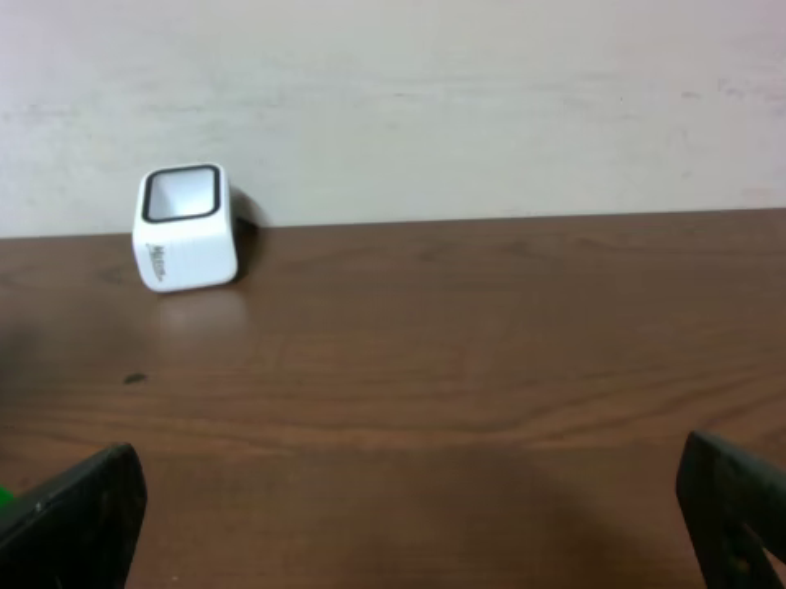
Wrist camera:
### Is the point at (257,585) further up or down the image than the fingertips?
down

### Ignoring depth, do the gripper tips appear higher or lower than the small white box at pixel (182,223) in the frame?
lower

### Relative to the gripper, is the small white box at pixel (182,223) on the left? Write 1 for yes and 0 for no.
1

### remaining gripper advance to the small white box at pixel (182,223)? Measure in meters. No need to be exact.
0.38

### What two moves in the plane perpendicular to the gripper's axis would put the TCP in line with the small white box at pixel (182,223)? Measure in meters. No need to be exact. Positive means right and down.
[-0.20, 0.07]

